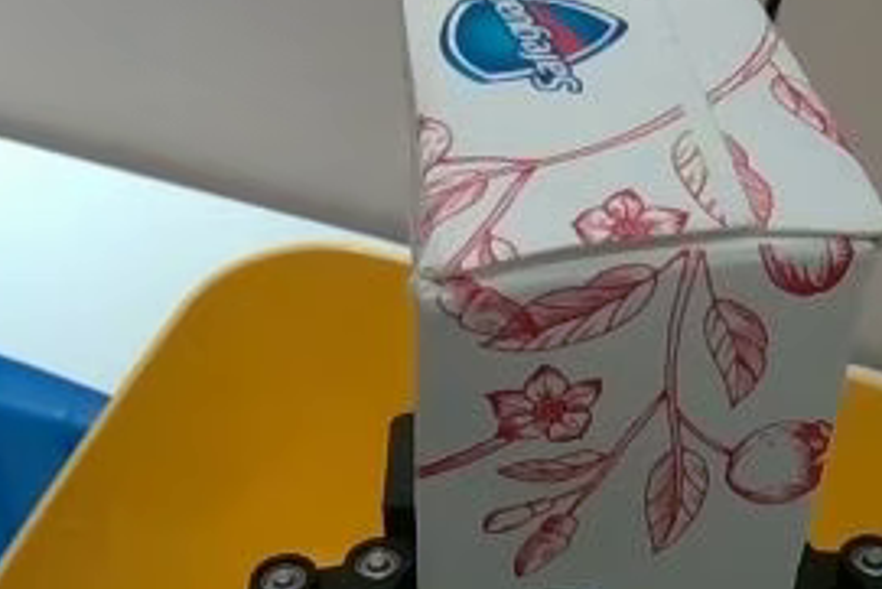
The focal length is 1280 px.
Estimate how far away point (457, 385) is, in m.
0.097
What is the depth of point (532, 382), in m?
0.098
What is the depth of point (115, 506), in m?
0.244
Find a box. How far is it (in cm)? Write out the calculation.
Pixel: (606, 317)
Edge pixels: (421, 317), (860, 301)
Apparent span = √((860 - 421)² + (317 - 301)²) = 439 px
Real span ≈ 3.3 cm
Depth = focal length × real span / apparent span = 1280 × 3.3 / 439 = 9.6 cm
